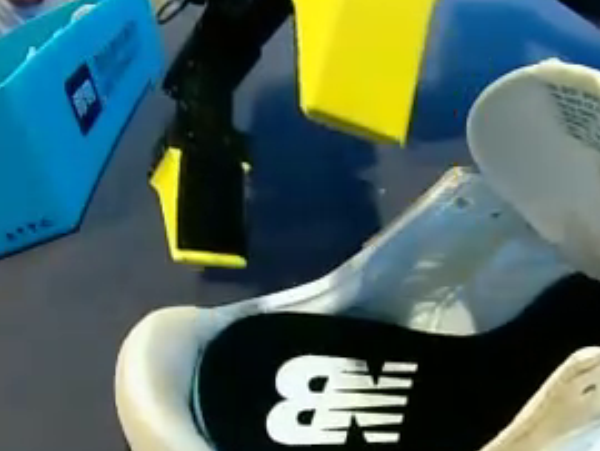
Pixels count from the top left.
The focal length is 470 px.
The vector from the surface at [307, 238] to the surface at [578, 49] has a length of 479 mm.
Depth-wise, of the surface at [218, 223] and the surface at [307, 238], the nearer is the surface at [218, 223].
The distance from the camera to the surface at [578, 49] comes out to 516 mm.
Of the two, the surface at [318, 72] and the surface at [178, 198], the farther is the surface at [178, 198].
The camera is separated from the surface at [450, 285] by 157 mm.
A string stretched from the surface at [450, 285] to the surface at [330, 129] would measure 263 mm.
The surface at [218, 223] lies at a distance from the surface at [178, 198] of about 14 mm.
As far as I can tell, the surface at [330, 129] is 398 mm from the camera.
